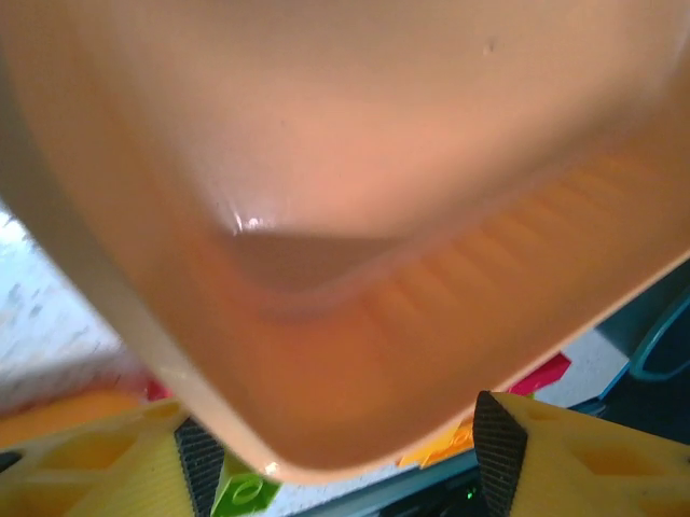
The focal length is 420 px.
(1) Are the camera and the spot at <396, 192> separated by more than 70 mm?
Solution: yes
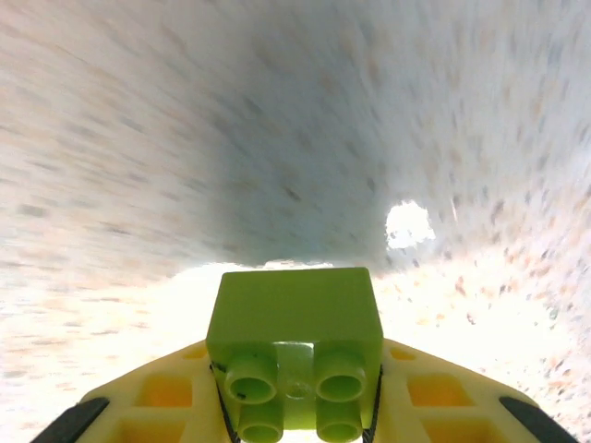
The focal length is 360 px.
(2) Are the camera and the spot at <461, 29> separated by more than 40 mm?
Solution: yes
